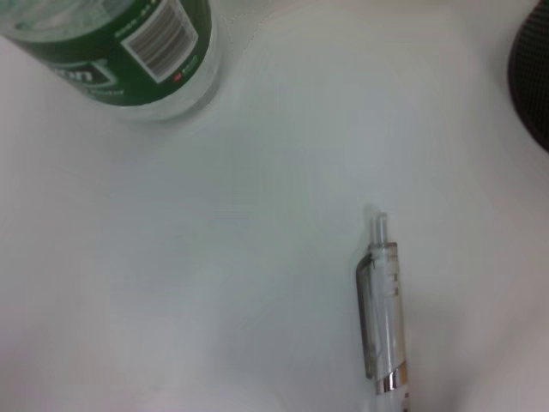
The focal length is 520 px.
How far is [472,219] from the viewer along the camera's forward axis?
19.6cm

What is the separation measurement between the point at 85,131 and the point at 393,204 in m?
0.127

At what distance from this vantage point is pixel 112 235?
20.7 centimetres

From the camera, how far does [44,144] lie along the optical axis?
21.4cm

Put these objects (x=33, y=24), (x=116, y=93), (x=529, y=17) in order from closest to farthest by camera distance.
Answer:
1. (x=33, y=24)
2. (x=116, y=93)
3. (x=529, y=17)

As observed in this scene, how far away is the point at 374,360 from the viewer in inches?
7.56

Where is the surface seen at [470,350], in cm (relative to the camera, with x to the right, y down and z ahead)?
(6.9, 5.2, 19.1)

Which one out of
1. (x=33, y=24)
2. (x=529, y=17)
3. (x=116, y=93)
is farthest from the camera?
(x=529, y=17)

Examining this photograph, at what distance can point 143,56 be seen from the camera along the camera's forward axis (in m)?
0.151

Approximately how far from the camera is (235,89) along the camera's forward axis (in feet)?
0.689

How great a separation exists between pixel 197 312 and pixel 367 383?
0.225 feet

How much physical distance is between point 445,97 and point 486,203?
4.4 centimetres

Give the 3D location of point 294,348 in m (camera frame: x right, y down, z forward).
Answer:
(0.005, 0.053, 0.196)

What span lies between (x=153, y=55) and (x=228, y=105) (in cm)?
5.8

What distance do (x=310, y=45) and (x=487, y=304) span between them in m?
0.121

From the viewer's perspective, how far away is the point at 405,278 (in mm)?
196

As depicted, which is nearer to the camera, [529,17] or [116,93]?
[116,93]

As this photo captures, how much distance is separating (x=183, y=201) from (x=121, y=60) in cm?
7.1

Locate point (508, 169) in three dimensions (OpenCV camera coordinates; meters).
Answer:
(0.086, -0.014, 0.197)

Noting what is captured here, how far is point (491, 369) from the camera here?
18.9cm

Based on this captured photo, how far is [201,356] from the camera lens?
0.198 metres

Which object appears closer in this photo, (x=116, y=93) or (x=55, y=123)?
(x=116, y=93)

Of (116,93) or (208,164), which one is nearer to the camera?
(116,93)
